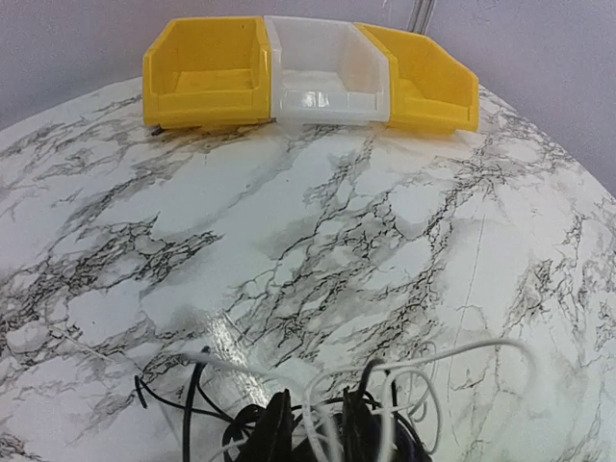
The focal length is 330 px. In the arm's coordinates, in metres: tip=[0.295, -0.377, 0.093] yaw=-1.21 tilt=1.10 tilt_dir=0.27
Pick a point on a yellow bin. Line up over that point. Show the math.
Yellow bin: pixel (208, 64)
Going straight down, the gripper lands at: (292, 426)
Gap right in the image ≈ -0.130 m
Gap up in the image ≈ 0.402 m
Image right, in the arm's axes = (cos(yaw), sin(yaw)) = (cos(-1.21), sin(-1.21)) = (0.353, -0.936)
Image up, in the arm's axes = (-sin(yaw), cos(yaw)) = (0.936, 0.353)
Move = gap right × image right + gap up × image up = -0.130 × (0.353, -0.936) + 0.402 × (0.936, 0.353) = (0.330, 0.264) m
New position = tip + move = (0.295, -0.377) + (0.330, 0.264) = (0.625, -0.113) m
Distance to move = √(0.330² + 0.264²) = 0.423 m
Lined up to begin with (within 0.02 m)? 0.423 ≥ 0.02, so no
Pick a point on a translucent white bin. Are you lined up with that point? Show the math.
Translucent white bin: pixel (330, 74)
Going straight down, the gripper lands at: (292, 426)
Gap right in the image ≈ 0.038 m
Gap up in the image ≈ 0.421 m
Image right, in the arm's axes = (cos(yaw), sin(yaw)) = (cos(-1.21), sin(-1.21)) = (0.353, -0.936)
Image up, in the arm's axes = (-sin(yaw), cos(yaw)) = (0.936, 0.353)
Move = gap right × image right + gap up × image up = 0.038 × (0.353, -0.936) + 0.421 × (0.936, 0.353) = (0.407, 0.113) m
New position = tip + move = (0.295, -0.377) + (0.407, 0.113) = (0.702, -0.264) m
Distance to move = √(0.407² + 0.113²) = 0.422 m
Lined up (within 0.02 m)? 0.422 ≥ 0.02, so no
